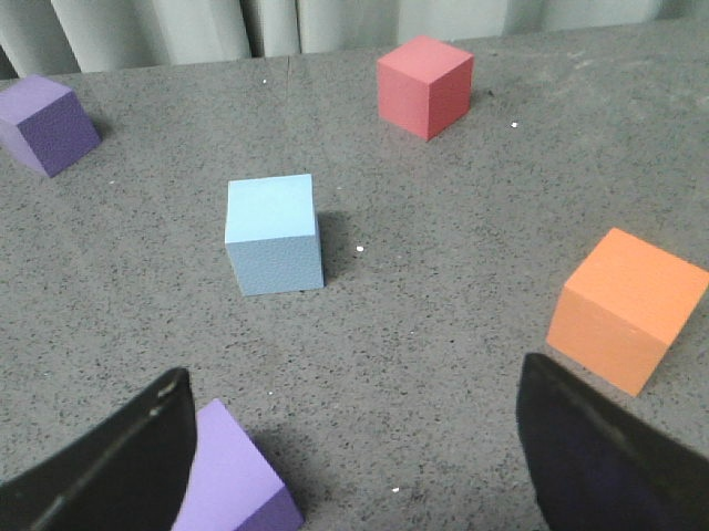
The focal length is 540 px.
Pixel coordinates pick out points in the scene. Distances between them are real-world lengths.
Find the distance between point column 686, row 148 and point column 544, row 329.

23.6 cm

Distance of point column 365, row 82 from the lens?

57.3 cm

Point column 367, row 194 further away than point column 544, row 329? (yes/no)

Yes

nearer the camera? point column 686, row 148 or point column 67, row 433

Point column 67, row 433

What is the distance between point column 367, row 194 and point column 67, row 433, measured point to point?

27.6 cm

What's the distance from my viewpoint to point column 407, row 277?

40.0 cm

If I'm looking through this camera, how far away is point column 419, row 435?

32.2 cm

